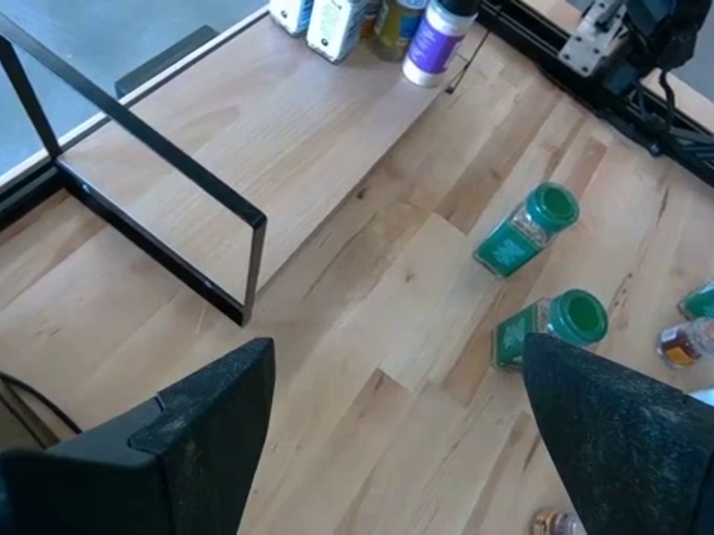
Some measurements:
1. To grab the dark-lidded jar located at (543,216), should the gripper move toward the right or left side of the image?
Right
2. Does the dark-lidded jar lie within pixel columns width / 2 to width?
Yes
